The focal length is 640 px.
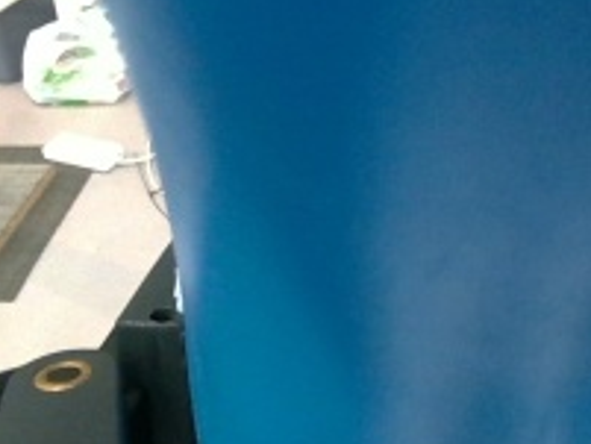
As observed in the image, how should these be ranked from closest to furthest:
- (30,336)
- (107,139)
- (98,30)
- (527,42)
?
(527,42)
(30,336)
(107,139)
(98,30)

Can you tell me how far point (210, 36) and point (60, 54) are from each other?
2280mm

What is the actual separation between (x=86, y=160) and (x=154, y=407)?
180.6 cm

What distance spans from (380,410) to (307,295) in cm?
1.2

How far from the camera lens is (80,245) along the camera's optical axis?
153.9 cm

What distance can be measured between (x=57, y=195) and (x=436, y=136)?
180.0 centimetres

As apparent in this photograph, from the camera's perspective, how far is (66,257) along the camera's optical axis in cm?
151.0

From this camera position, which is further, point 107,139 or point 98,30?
point 98,30

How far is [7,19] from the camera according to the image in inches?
89.73

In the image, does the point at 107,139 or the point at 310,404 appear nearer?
the point at 310,404

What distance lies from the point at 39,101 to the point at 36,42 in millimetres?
193

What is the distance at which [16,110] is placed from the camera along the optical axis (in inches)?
83.38

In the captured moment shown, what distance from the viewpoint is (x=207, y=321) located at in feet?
0.188

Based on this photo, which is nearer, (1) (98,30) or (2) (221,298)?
(2) (221,298)

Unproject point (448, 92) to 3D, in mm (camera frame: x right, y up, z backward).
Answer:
(9, 8, -37)

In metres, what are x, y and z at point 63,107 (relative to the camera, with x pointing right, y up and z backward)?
(-0.742, 0.369, -2.104)

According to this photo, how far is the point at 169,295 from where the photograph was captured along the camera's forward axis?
92 millimetres

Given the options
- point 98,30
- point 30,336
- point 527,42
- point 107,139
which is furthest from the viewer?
point 98,30

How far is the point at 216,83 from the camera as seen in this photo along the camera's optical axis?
42 millimetres

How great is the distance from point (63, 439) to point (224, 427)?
1.6 cm

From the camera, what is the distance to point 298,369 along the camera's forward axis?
5.3 cm

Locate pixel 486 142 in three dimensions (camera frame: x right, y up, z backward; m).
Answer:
(0.012, 0.005, -0.039)

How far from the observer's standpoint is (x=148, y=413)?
8.0 centimetres
